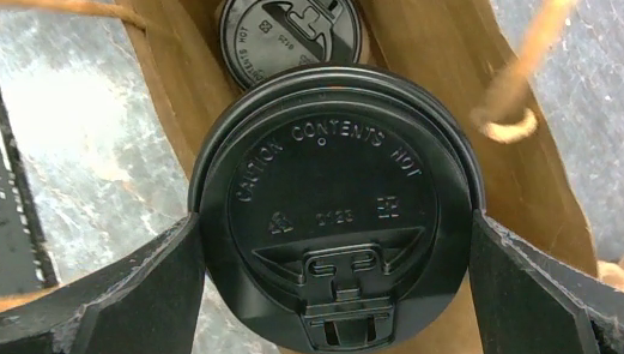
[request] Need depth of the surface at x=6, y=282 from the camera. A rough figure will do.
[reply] 377 mm.
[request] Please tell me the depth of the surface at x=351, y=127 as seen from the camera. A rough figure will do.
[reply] 136 mm.
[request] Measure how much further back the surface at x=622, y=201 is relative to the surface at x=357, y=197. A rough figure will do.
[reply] 419 mm.
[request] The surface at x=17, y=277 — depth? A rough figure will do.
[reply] 379 mm.
